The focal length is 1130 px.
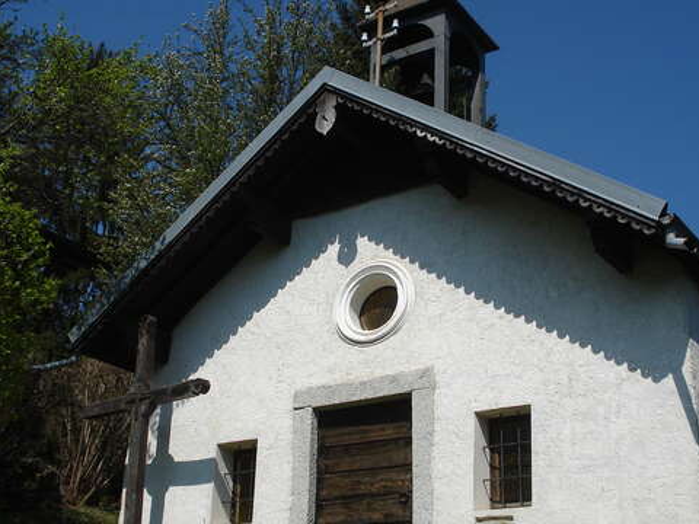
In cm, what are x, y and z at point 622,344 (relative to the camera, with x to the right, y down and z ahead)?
(242, 73, 998)

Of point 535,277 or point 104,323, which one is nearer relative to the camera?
point 535,277

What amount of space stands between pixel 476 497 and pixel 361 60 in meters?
16.5

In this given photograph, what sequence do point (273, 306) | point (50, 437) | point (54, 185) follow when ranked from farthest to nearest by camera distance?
point (54, 185), point (50, 437), point (273, 306)

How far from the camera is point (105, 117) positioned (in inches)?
1071

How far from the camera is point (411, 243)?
38.8 feet

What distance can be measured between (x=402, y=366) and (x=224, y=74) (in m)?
14.4

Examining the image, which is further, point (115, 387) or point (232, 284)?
point (115, 387)

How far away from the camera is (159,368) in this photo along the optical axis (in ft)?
44.4

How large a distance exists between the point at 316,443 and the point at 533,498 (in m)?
2.72

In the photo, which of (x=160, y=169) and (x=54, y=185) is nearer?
(x=160, y=169)

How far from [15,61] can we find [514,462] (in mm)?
17638

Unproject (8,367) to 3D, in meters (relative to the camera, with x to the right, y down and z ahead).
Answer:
(-4.27, 1.32, 14.12)

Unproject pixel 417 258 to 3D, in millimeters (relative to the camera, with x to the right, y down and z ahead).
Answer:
(705, -38, 11721)

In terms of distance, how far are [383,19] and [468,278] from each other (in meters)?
4.37

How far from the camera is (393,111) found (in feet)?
36.9

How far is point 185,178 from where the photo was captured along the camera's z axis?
872 inches

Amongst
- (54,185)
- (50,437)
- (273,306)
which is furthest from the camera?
(54,185)

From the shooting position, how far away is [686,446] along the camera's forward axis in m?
9.33

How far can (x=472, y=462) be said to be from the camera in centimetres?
1044

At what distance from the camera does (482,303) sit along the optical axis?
11.0 metres

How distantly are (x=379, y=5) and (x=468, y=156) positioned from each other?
4.70 meters

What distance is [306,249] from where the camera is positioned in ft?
41.8
